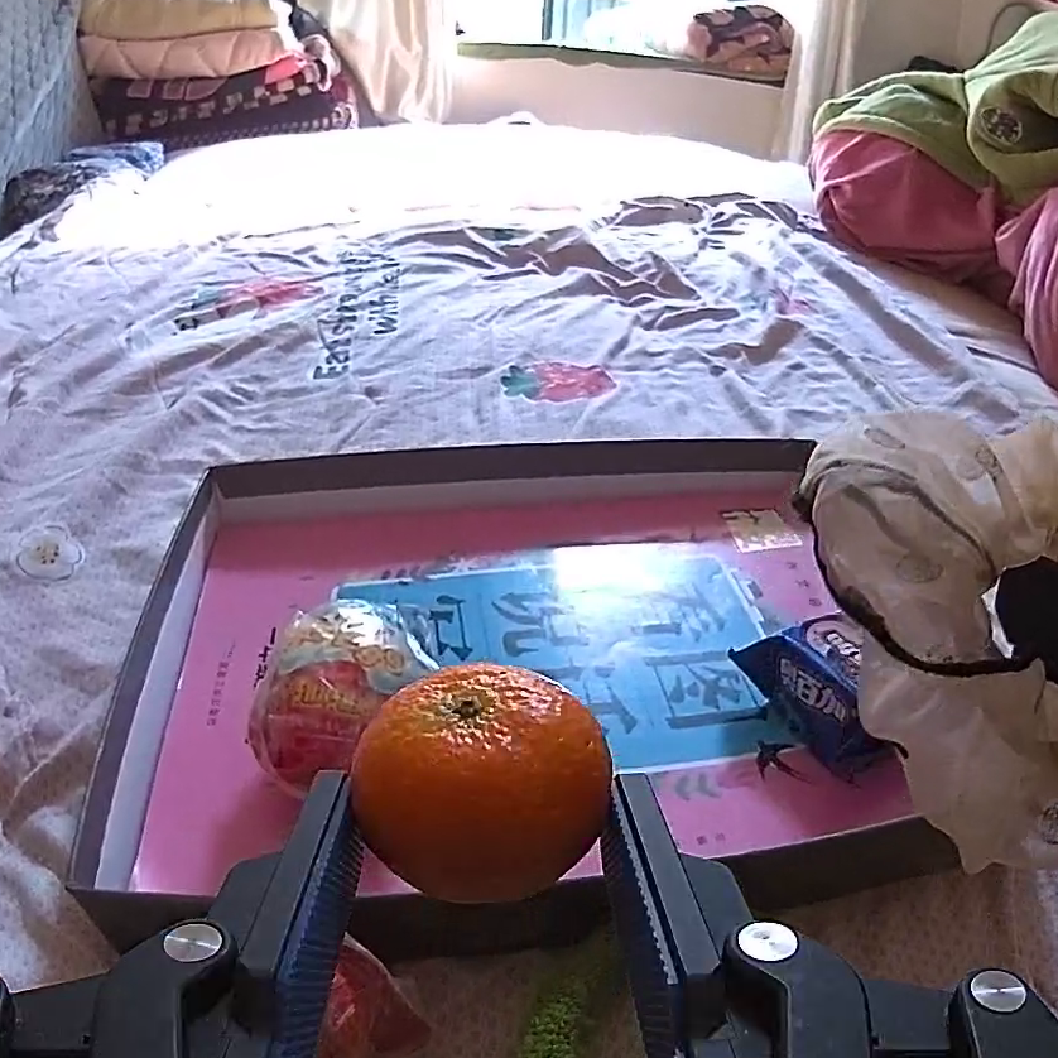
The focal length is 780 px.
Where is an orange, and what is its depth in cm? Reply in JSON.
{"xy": [484, 772], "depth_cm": 10.2}
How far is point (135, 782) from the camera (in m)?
0.22
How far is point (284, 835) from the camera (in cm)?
21.9
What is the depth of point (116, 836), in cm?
20.1
